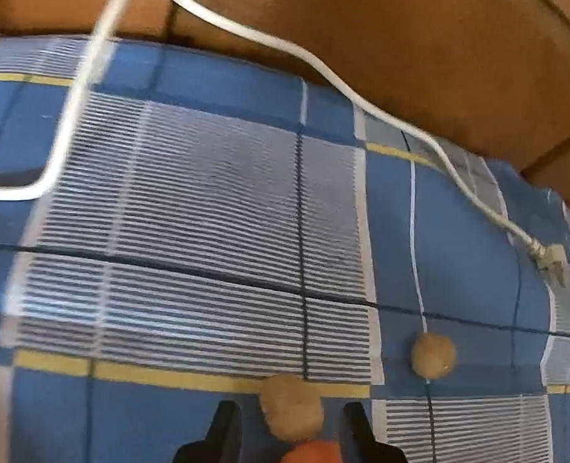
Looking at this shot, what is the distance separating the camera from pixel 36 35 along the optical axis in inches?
7.96

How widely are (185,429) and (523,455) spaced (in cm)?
23.2

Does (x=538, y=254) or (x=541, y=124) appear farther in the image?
(x=541, y=124)

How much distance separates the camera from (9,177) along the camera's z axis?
15.2 centimetres

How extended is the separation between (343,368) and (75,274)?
0.433ft

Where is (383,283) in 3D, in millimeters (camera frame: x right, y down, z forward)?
(56, 29, 213)

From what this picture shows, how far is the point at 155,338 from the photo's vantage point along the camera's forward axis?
0.147m

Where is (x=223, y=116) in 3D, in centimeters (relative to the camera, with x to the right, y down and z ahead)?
(-3.7, -7.1, 22.3)

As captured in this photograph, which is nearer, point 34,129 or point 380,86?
point 34,129

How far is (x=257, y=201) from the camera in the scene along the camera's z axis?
0.203 meters

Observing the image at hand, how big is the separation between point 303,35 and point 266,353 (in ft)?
0.736

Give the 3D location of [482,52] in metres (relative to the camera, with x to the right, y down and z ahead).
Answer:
(0.156, -0.154, 0.261)

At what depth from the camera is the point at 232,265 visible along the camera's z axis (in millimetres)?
179

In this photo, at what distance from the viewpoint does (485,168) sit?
34.2 centimetres

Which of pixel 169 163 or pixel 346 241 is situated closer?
pixel 169 163

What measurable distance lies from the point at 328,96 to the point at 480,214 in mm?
138

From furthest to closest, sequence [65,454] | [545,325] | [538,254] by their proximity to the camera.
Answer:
[538,254], [545,325], [65,454]

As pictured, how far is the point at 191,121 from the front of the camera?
0.696ft

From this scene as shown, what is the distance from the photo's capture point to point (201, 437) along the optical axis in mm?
134

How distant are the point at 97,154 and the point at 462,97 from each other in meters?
0.291

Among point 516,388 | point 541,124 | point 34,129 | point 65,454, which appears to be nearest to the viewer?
point 65,454

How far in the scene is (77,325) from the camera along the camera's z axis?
0.135 m
